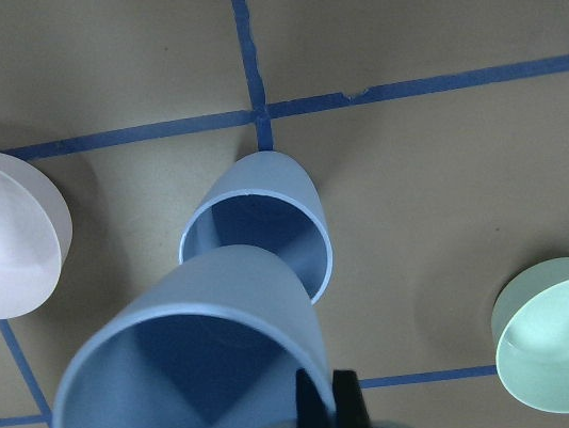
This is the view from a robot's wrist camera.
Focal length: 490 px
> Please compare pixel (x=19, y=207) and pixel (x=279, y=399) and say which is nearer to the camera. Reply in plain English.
Looks like pixel (x=279, y=399).
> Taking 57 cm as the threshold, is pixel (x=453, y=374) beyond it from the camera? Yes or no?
no
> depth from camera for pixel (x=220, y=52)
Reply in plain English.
Looks like 30.9 cm.
